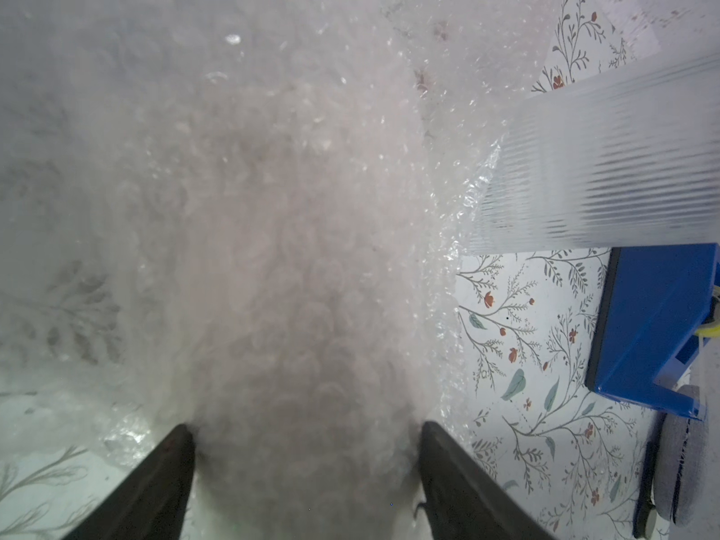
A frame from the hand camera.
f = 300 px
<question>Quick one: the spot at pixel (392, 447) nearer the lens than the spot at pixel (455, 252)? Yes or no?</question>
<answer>yes</answer>
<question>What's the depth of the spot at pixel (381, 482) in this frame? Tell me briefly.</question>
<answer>Approximately 83 millimeters.</answer>
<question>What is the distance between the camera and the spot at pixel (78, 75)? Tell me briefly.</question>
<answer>97 millimeters, roughly.</answer>
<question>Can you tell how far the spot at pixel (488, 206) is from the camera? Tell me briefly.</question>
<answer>189 millimeters, roughly.</answer>
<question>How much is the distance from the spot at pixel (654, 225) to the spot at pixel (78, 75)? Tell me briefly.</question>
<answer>It comes to 239 millimeters.</answer>
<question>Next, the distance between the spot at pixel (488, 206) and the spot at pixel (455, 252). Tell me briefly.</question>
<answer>They're about 33 millimeters apart.</answer>
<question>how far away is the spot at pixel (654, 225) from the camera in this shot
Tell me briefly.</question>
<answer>That's 149 millimeters.</answer>
